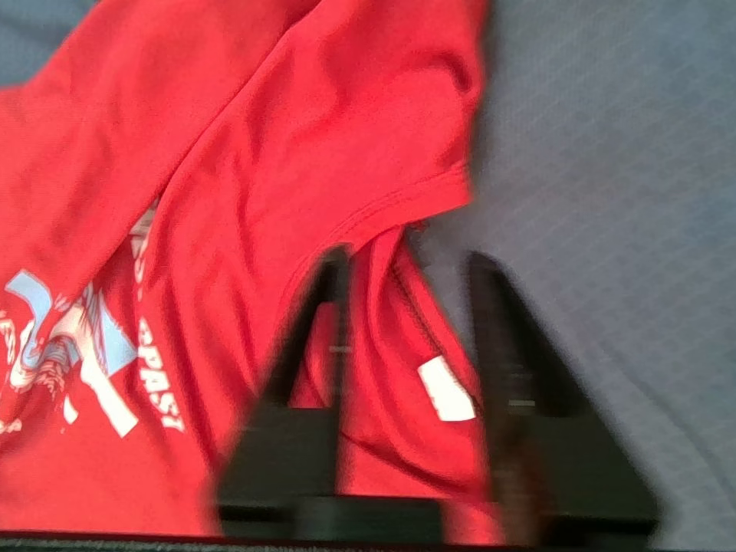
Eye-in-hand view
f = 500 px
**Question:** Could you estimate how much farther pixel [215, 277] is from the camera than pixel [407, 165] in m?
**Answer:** 0.038 metres

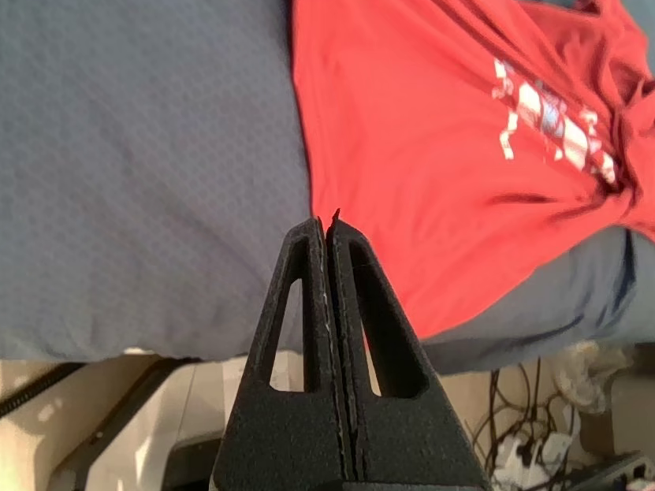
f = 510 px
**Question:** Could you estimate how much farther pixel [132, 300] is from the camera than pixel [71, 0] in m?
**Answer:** 0.051 metres

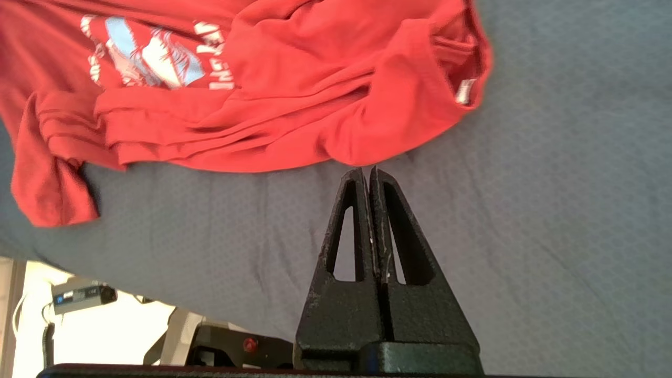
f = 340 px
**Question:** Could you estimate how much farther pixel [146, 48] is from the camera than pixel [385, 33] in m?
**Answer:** 0.080 metres

